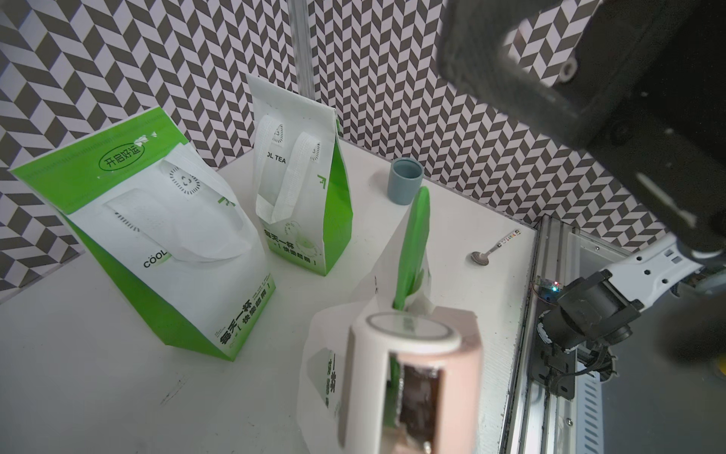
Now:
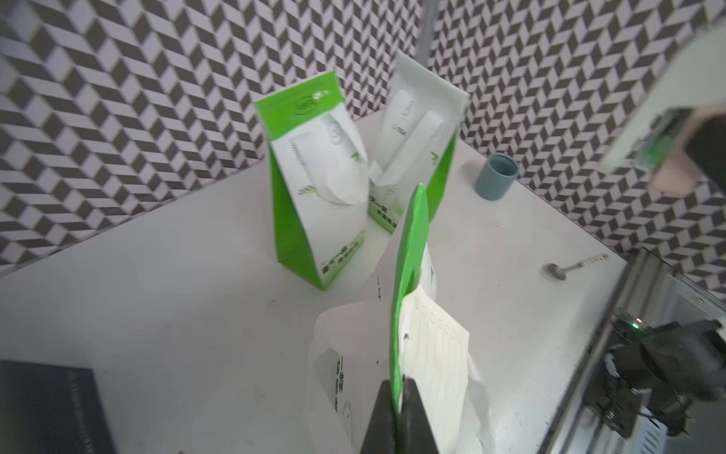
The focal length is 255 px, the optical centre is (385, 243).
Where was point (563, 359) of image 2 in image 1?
[502, 344]
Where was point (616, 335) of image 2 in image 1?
[541, 303]
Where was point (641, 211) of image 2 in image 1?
[535, 183]
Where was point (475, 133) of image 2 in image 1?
[379, 141]
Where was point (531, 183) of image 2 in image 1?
[441, 178]
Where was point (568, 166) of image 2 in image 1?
[468, 156]
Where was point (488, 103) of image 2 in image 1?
[382, 111]
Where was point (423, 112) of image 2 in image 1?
[296, 134]
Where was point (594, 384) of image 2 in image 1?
[534, 357]
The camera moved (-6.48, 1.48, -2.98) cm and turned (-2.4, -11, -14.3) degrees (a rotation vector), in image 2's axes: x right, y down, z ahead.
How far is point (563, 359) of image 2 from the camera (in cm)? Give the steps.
In image 1: (502, 344)
Lens distortion: small, but non-square pixels can throw off triangulation
Estimated depth ≈ 42.9 cm
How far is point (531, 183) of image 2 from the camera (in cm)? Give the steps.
In image 1: (441, 178)
Lens distortion: small
With the camera's turn undone = (441, 178) rotated by (2.4, 11, 14.3) degrees = (513, 185)
Parallax in x = 513 - 531 = -18 px
Pixels from centre = 513 - 385 = 128 px
Depth = (focal length × move right - pixels from centre × move ahead) / parallax = (255 × (-6.48) - 128 × (-2.98)) / (-18) = (-1652.4 - (-381.44)) / (-18) = -1270.96 / (-18) = 70.6 cm
